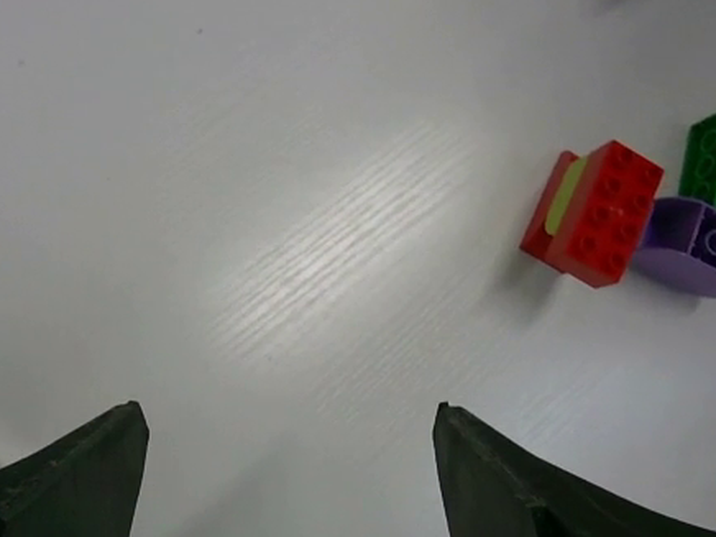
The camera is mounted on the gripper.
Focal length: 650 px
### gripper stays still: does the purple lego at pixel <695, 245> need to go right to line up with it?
No

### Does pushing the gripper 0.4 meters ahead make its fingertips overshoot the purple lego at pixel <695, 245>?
Yes

